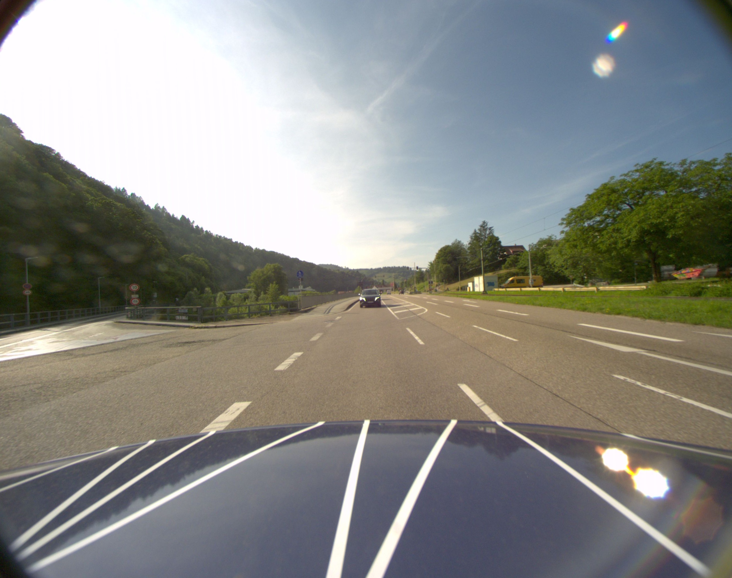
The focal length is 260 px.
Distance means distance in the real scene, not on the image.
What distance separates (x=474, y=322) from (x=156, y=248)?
305ft

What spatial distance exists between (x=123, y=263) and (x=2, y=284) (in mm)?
36309

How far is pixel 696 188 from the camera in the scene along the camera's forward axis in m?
22.5

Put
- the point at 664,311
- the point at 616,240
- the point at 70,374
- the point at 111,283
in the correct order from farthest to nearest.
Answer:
the point at 111,283 → the point at 616,240 → the point at 664,311 → the point at 70,374

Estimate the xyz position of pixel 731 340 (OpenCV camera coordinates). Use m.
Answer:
(8.10, 1.08, 5.72)

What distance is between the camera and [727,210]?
19.7 metres

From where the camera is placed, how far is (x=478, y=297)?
2330 centimetres

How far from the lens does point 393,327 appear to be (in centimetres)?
901

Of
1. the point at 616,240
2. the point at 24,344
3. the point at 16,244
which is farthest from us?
the point at 16,244

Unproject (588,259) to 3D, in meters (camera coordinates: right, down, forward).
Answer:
(42.42, -6.24, 49.40)

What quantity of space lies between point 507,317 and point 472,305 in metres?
6.45

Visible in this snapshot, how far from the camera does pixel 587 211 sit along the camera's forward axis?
2959 centimetres

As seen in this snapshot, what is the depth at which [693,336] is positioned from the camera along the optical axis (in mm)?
6158

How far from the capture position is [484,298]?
22119mm

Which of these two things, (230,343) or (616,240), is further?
(616,240)

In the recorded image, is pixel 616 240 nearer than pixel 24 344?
No

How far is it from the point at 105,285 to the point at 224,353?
82386 millimetres

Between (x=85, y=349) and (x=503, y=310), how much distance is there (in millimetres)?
17882

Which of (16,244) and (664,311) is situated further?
(16,244)

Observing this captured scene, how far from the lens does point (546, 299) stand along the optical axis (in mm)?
14994

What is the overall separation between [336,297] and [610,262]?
170 ft

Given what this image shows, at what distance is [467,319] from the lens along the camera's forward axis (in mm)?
10520

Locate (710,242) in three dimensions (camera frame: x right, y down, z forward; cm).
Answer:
(2917, -423, 2186)
